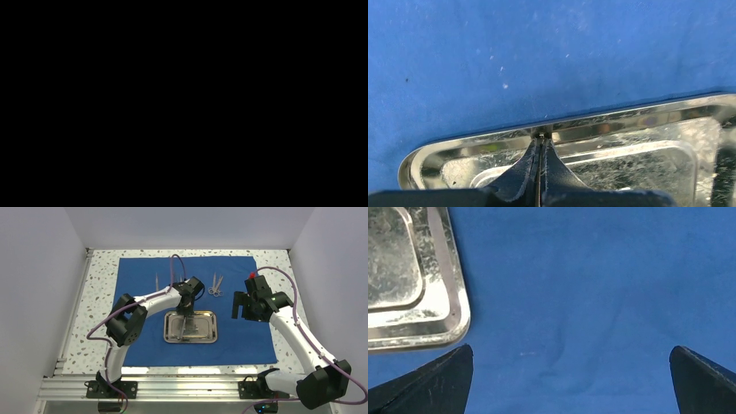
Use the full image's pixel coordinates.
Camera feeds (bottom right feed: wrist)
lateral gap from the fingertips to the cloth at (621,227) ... 3.7 cm right
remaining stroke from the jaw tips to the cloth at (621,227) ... 13.8 cm
